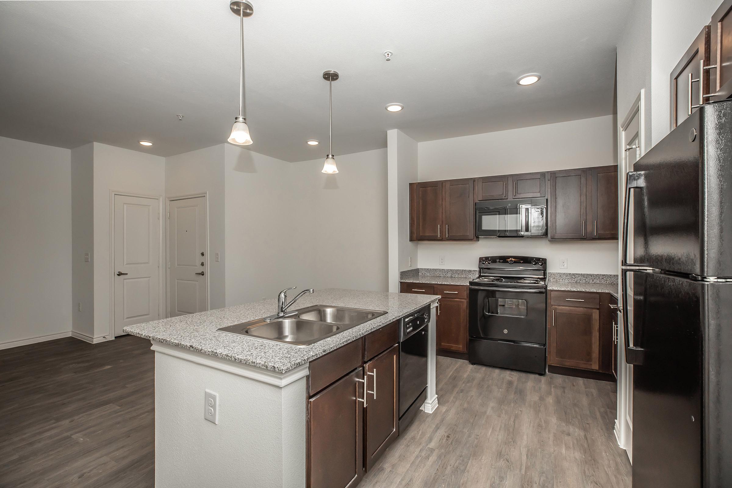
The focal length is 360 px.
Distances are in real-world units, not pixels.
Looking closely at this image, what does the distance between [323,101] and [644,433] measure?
10.3 ft

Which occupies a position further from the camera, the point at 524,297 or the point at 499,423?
the point at 524,297

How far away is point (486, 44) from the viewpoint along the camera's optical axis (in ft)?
7.80

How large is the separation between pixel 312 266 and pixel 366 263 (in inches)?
40.8

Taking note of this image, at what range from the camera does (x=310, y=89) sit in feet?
9.91

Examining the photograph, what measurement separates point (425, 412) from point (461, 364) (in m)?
1.24

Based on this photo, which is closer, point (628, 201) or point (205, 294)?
point (628, 201)

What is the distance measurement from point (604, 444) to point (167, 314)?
5.63m

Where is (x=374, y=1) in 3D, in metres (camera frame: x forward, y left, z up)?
(1.95, -0.05, 1.33)

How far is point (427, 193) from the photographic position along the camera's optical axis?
4.32 m

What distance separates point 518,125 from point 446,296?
6.91ft

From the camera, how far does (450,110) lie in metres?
3.56

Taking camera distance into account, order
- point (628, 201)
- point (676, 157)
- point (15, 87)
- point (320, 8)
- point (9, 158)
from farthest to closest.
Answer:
1. point (9, 158)
2. point (15, 87)
3. point (320, 8)
4. point (628, 201)
5. point (676, 157)

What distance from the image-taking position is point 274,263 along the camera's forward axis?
554 centimetres

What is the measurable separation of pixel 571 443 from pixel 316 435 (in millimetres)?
1829

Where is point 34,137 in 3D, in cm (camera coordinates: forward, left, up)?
(436, 406, 131)

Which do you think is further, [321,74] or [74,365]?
[74,365]

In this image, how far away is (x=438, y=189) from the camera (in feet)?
13.9

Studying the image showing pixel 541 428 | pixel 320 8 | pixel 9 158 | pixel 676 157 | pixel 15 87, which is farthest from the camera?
pixel 9 158

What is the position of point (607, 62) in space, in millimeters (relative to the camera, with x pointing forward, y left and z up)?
(2604, -1769, 1327)

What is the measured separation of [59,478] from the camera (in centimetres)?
201

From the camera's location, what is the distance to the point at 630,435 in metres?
2.14

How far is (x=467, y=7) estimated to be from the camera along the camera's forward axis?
1993 millimetres
